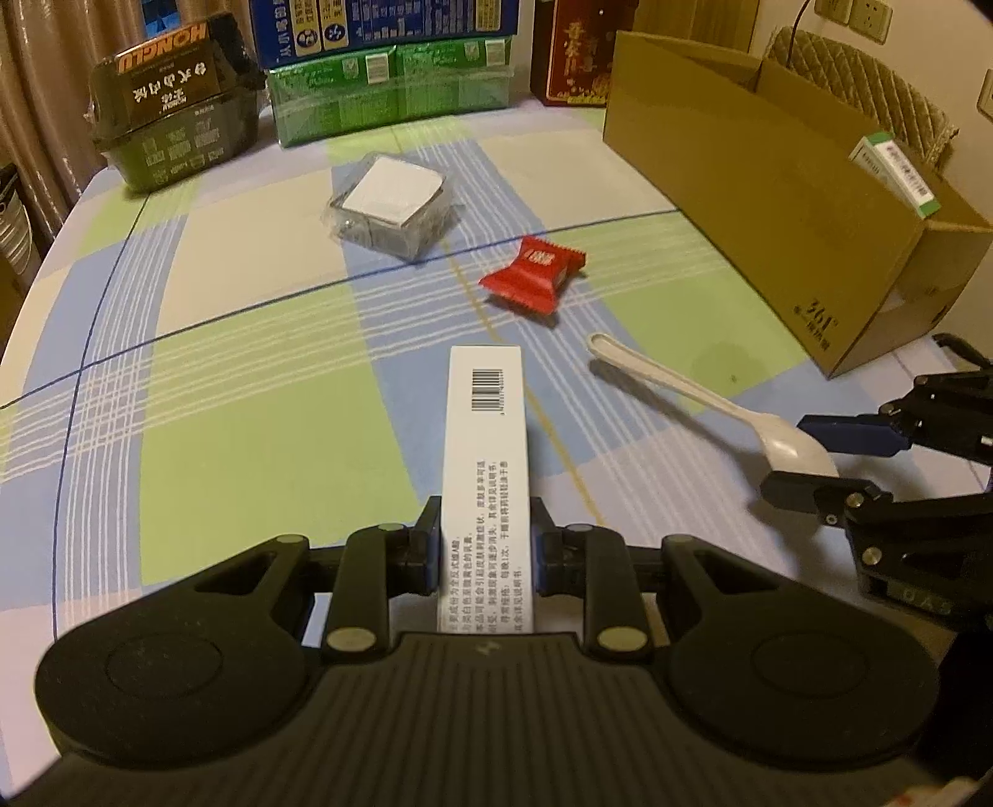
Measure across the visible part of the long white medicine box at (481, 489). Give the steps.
Real span ≈ 2.5 cm
Opposite edges: (442, 489), (529, 489)
Span in pixels = 529 − 442 = 87 px
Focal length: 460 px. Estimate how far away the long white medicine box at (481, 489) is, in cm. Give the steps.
Distance = focal length × real span / span in pixels = 460 × 2.5 / 87 = 13.2 cm
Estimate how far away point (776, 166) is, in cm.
22.9
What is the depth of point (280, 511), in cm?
19.3
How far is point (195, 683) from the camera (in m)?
0.044
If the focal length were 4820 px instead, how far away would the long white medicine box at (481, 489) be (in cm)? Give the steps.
Distance = focal length × real span / span in pixels = 4820 × 2.5 / 87 = 138.5 cm
